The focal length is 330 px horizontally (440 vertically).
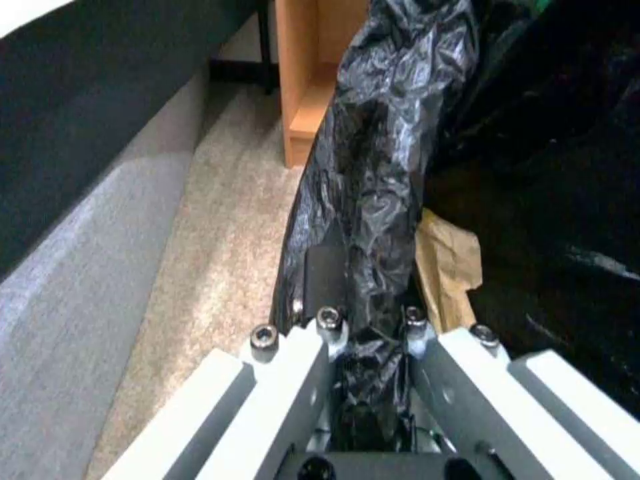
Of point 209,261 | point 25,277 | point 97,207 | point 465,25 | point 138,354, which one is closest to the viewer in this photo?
point 465,25

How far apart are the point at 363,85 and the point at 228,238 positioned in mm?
468

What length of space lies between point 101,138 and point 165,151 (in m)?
0.192

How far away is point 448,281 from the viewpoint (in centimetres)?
24.5

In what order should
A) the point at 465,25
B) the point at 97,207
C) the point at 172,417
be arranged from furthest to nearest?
the point at 97,207, the point at 465,25, the point at 172,417

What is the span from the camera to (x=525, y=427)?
0.064 m

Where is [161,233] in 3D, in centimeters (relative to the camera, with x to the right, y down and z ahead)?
(-25.0, -0.6, 51.2)

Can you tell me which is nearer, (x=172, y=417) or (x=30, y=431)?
(x=172, y=417)

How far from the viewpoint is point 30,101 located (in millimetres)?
248

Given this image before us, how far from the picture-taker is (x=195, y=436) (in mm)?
67

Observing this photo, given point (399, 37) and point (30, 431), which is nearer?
point (399, 37)

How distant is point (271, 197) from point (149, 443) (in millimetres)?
574

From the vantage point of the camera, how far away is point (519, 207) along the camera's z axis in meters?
0.209

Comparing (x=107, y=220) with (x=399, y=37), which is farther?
(x=107, y=220)

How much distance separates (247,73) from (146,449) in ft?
3.182

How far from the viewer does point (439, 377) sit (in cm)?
8.9

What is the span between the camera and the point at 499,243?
0.757 feet

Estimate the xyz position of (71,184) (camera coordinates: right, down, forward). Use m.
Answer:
(-0.231, -0.038, 0.300)

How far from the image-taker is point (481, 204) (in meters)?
0.222

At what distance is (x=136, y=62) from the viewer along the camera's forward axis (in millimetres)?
360

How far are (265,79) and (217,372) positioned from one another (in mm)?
909

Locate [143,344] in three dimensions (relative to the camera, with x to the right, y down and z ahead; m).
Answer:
(-0.235, 0.106, 0.432)

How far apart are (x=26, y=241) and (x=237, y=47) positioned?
0.752 metres
